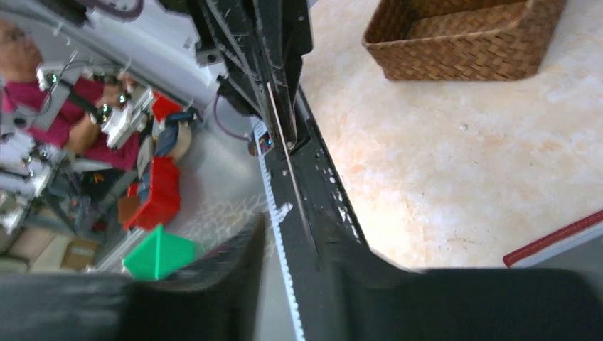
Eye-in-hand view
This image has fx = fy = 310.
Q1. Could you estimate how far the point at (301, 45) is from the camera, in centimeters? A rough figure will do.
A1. 20

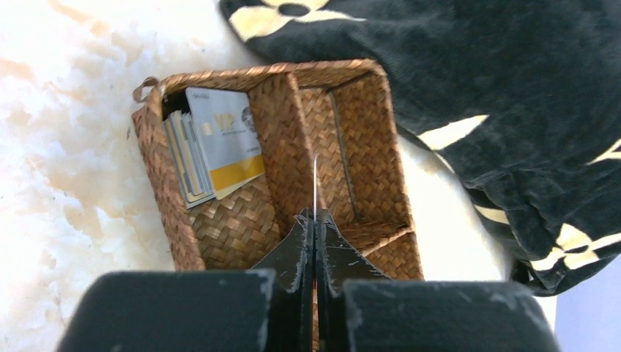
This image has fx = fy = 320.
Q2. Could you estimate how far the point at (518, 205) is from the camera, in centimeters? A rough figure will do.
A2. 41

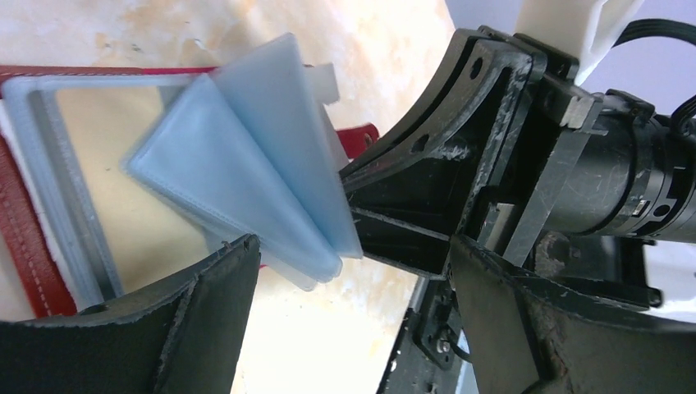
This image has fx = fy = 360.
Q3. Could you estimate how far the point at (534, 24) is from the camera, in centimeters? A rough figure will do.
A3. 13

